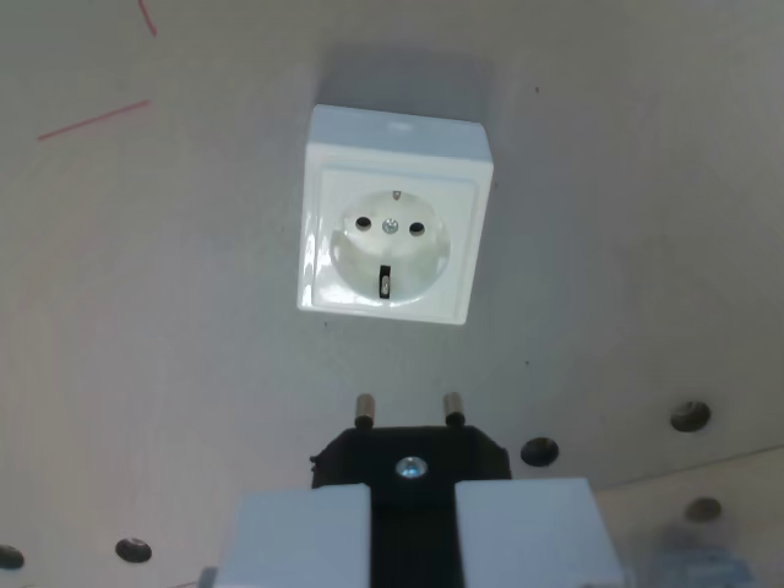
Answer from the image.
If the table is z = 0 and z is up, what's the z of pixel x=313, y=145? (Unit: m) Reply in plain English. Its height is 0.049m.
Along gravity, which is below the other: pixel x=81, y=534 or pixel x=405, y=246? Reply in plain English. Pixel x=81, y=534 is lower.
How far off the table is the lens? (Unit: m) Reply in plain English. The camera is at 0.278m.
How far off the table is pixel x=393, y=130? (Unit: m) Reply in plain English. Its height is 0.025m.
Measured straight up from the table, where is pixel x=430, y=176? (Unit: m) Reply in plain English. Its height is 0.053m.
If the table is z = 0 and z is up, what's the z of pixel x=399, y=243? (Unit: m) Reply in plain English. It's 0.035m up.
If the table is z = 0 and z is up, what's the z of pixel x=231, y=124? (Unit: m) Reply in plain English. It's 0.000m up.
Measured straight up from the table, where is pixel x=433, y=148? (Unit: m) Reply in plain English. Its height is 0.041m.
